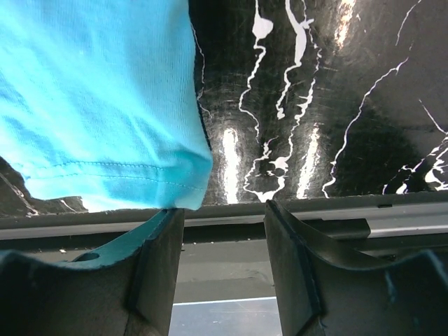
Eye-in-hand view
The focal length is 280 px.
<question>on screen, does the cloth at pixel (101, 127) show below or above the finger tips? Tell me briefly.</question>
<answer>In the shot, the cloth at pixel (101, 127) is above the finger tips.</answer>
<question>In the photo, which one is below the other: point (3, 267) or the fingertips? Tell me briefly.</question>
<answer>Point (3, 267) appears below the fingertips in the photo.</answer>
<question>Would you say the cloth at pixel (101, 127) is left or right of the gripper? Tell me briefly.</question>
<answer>left</answer>
